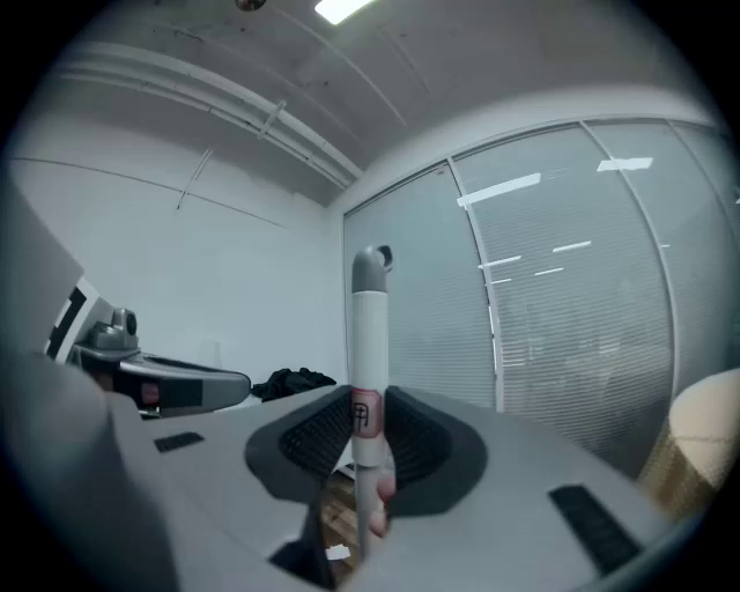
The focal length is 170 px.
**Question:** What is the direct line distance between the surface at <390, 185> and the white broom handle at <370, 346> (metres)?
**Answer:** 1.597 metres

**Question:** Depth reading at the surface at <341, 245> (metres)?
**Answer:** 1.619 metres

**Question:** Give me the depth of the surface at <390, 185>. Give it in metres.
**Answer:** 1.339 metres

